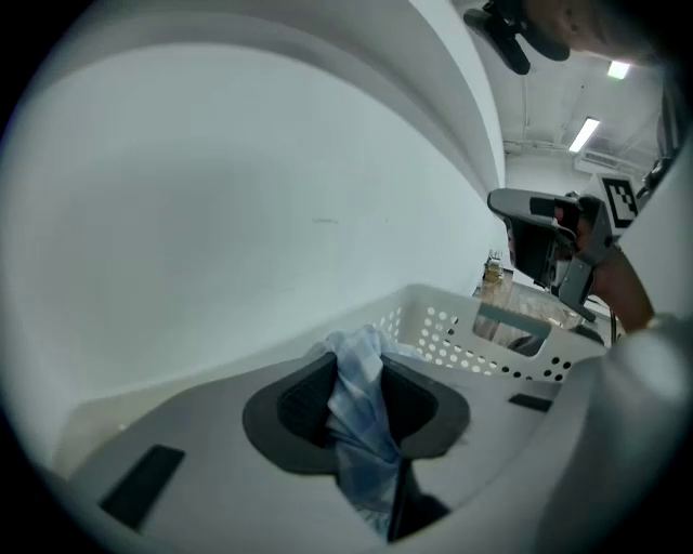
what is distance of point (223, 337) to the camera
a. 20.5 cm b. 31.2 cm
a
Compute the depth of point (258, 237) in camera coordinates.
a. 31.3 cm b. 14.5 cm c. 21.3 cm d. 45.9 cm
c
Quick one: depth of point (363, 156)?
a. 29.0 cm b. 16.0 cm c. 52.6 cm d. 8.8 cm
a
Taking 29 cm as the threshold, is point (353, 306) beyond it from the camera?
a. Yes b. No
a
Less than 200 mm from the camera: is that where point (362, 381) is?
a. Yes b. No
a
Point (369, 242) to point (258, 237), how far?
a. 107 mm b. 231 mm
b
